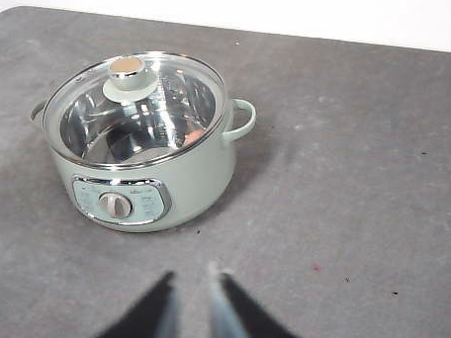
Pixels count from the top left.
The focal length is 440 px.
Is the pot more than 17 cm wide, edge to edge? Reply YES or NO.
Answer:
YES.
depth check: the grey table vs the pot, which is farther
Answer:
The grey table.
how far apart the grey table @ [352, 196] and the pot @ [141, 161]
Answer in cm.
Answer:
29.5 cm.
